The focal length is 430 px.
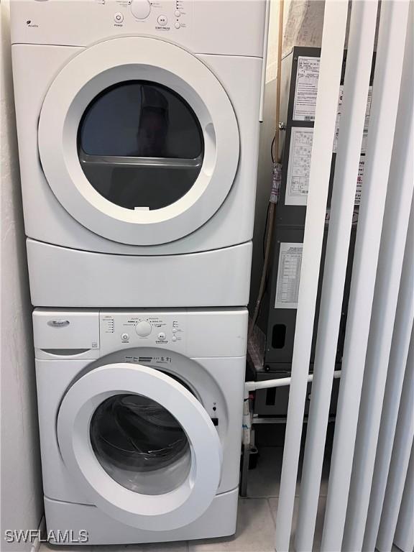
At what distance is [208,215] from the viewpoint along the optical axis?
1.07 metres

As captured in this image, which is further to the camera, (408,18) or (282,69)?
(282,69)

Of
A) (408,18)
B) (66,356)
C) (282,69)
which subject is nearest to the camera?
(408,18)

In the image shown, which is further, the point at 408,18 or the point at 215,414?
the point at 215,414

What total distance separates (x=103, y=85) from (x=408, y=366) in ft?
3.44

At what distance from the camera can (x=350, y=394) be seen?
3.65 ft

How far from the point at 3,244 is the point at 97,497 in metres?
0.70

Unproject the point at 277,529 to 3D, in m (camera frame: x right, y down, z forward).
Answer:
(0.20, 0.73, 1.24)

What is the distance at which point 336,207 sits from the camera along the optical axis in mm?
1040

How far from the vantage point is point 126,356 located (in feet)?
3.92

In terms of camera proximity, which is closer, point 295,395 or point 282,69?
point 295,395

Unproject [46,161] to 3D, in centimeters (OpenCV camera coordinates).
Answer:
(-38, -27, 102)

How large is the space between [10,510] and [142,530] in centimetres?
37

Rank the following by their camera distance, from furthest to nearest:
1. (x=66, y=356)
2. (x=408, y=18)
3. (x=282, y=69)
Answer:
(x=282, y=69), (x=66, y=356), (x=408, y=18)

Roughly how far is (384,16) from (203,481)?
115 centimetres

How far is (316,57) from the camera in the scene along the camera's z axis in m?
1.23

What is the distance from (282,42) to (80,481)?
1491 mm

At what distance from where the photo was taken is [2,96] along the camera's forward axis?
104 centimetres

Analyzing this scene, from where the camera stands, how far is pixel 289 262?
4.45ft

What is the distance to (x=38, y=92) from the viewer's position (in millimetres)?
997

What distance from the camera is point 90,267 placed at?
1.11 m

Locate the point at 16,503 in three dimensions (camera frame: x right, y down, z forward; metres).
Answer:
(-0.51, 0.60, 1.14)

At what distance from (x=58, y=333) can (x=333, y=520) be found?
91 cm
